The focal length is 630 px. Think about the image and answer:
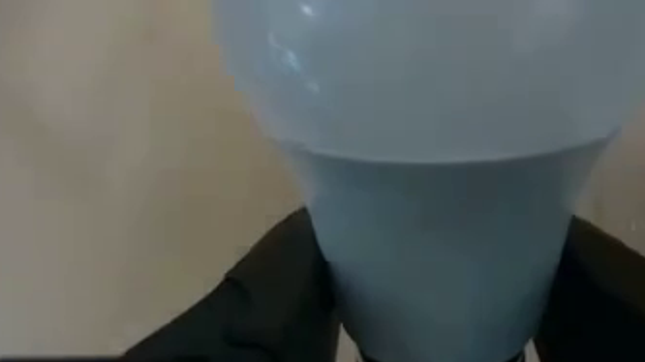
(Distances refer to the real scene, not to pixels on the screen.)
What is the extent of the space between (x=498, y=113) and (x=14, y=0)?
0.234 m

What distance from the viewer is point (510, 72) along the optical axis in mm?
58

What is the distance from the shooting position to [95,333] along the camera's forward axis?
8.85 inches

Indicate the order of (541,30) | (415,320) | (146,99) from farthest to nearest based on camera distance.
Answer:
(146,99), (415,320), (541,30)

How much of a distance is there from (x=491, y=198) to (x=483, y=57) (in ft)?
0.051

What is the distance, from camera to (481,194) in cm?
6.5

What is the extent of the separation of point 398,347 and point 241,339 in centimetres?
2.8

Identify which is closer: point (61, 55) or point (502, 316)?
point (502, 316)

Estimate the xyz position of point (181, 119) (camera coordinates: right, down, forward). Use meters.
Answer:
(-0.047, -0.021, 0.216)

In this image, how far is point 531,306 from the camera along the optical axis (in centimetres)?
8.3

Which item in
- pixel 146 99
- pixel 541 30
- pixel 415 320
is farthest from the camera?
pixel 146 99

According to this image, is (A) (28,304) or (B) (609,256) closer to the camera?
(B) (609,256)

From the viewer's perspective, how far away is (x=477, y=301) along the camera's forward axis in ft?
0.251

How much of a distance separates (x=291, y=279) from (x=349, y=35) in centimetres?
3.1

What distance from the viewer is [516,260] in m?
0.074

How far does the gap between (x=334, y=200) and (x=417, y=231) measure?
1.0 centimetres

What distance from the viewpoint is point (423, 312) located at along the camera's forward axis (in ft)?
0.257

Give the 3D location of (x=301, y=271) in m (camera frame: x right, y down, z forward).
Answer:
(-0.002, 0.011, 0.078)

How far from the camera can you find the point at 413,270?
74 millimetres

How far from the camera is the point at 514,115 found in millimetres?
60

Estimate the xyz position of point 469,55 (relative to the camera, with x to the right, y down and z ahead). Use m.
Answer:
(0.014, -0.012, 0.058)
